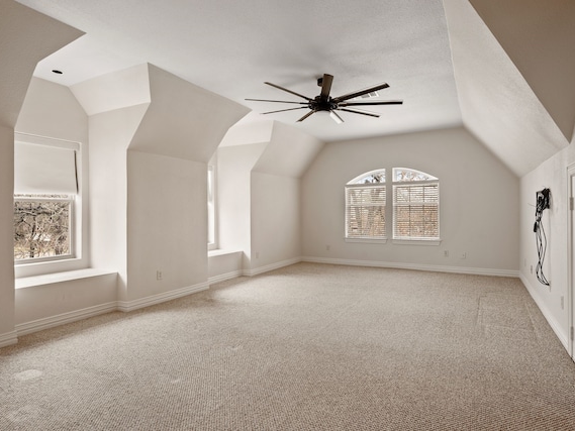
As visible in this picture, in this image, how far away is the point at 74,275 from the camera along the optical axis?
444 centimetres

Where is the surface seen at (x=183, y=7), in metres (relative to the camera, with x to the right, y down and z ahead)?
(-0.81, -1.62, 2.76)

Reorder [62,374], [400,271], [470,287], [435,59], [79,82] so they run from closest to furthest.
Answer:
[62,374], [435,59], [79,82], [470,287], [400,271]

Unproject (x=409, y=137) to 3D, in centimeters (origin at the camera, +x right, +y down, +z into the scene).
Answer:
(258, -163, 725)

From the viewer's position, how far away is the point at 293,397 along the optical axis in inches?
94.3

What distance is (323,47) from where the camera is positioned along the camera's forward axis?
3402 mm

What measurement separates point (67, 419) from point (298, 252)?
655cm

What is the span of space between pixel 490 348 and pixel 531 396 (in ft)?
2.71

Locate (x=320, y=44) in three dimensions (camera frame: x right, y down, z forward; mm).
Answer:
(323, -1635, 3341)

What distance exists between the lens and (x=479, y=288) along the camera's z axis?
546 cm

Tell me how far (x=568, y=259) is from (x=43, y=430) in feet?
13.3

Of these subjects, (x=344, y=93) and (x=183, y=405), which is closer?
(x=183, y=405)

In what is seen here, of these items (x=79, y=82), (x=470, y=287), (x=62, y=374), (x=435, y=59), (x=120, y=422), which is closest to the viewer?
(x=120, y=422)

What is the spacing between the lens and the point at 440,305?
179 inches

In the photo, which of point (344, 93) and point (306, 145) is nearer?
point (344, 93)

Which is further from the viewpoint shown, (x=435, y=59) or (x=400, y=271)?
(x=400, y=271)

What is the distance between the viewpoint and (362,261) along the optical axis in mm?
7821

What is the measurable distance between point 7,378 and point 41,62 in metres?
3.12

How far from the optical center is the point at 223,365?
2916mm

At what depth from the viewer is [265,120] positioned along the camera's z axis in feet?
21.1

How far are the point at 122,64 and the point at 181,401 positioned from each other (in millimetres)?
3435

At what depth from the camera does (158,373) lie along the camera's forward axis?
281 centimetres

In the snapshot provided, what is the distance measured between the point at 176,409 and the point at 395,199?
623 centimetres
